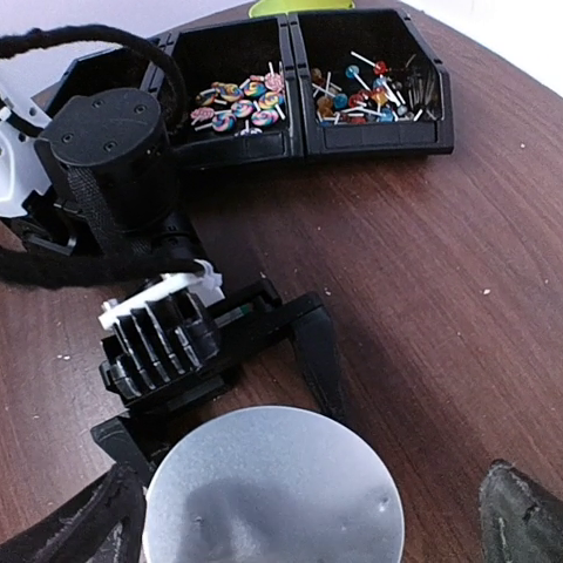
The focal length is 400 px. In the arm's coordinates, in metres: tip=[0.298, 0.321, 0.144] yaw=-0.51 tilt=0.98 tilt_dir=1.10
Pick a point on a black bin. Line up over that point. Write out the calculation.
Black bin: at (385, 35)
Where the gripper would land: (313, 494)
Error right in the image ≈ 0.083 m
Error up in the image ≈ 0.404 m
Image right, in the arm's axes = (cos(yaw), sin(yaw)) = (cos(-0.51), sin(-0.51)) = (0.873, -0.488)
Image up, in the arm's axes = (-sin(yaw), cos(yaw)) = (0.488, 0.873)
Move = error right · image right + error up · image up = 0.083 · (0.873, -0.488) + 0.404 · (0.488, 0.873) = (0.270, 0.312) m
New position = tip + move = (0.298, 0.321) + (0.270, 0.312) = (0.568, 0.633) m
Distance to move = √(0.270² + 0.312²) = 0.413 m
Lined up before the move (within 0.02 m)? 0.413 ≥ 0.02, so no
